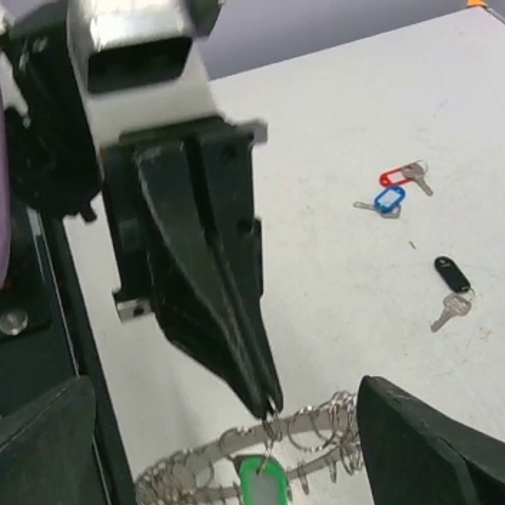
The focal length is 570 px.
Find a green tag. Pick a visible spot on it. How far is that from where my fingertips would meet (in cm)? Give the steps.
Where the fingertips would meet: at (224, 387), depth: about 14.9 cm
Green tag: at (262, 478), depth: about 25.9 cm
Ahead = object depth - fingertip depth = 25.9 - 14.9 = 11.0 cm
Right of the fingertips: about 1.5 cm
Down from the fingertips: about 5.6 cm
Distance = sqrt(ahead^2 + right^2 + down^2) = sqrt(11.0^2 + 1.5^2 + 5.6^2) = 12.4 cm
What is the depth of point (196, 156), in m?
0.241
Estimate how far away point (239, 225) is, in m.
0.251
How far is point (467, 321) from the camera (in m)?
0.539
